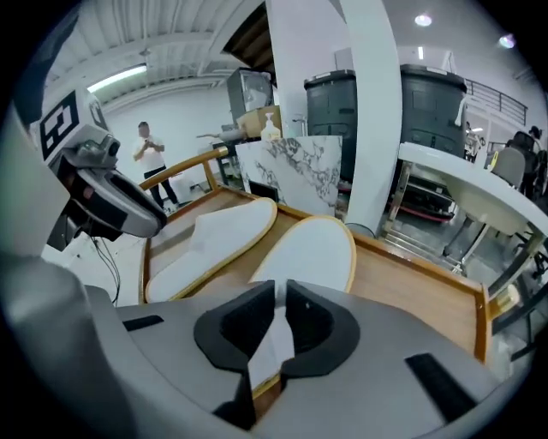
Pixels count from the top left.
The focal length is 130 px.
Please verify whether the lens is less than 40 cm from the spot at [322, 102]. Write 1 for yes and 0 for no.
0

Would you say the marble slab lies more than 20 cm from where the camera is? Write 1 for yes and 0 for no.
1

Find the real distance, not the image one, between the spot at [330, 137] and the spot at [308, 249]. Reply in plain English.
The distance is about 64.6 cm.

